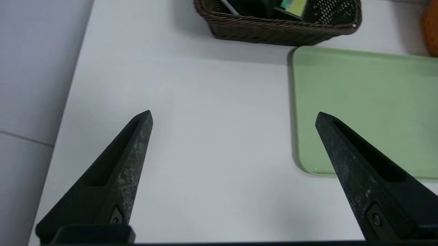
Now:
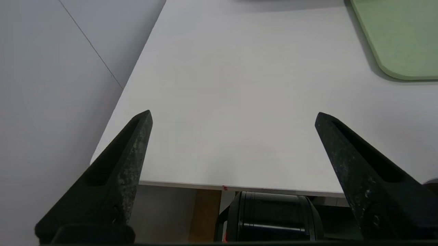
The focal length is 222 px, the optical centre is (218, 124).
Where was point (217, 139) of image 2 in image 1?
[152, 228]
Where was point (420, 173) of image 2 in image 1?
out of view
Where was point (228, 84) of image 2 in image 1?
[163, 160]
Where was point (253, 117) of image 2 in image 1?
[184, 203]
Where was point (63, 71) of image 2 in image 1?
out of view
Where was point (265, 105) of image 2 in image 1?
[196, 190]
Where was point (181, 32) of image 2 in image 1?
[109, 71]
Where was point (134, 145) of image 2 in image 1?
on the gripper
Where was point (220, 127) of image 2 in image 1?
[154, 214]
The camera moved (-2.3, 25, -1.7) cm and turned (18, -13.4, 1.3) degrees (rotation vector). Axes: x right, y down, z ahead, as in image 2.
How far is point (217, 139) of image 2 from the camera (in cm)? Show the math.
In image 1: (152, 228)
Lens distortion: small
With the camera's turn undone = (152, 228) rotated by (-18, 13.4, -1.3) degrees = (201, 325)
Parallax in y = 325 − 139 = 186 px
Pixels from centre = 325 − 124 = 201 px
Depth = (focal length × move down − pixels from centre × move ahead) ÷ parallax = (222 × 25 − 201 × (-1.7)) ÷ 186 = (5550 − (-341.7)) ÷ 186 = 5891.7 ÷ 186 = 31.7 cm
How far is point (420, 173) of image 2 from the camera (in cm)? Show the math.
In image 1: out of view, so can't triangulate
Depth by eye ≈ 24.8 cm
